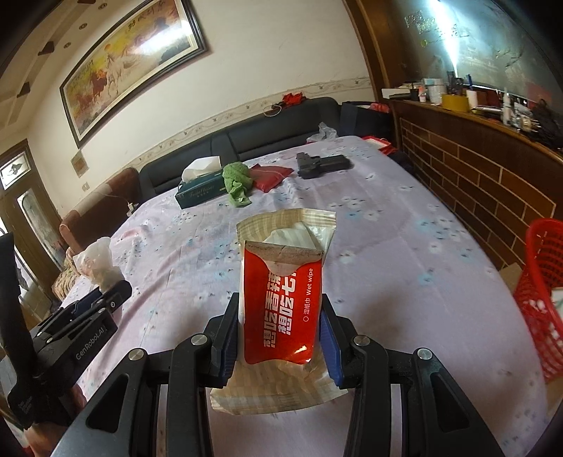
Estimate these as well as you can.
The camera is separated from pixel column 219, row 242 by 13.9 inches.
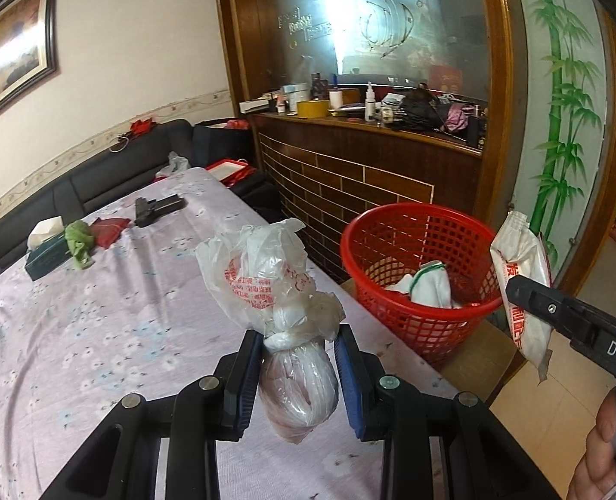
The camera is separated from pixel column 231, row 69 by 49.8 inches.
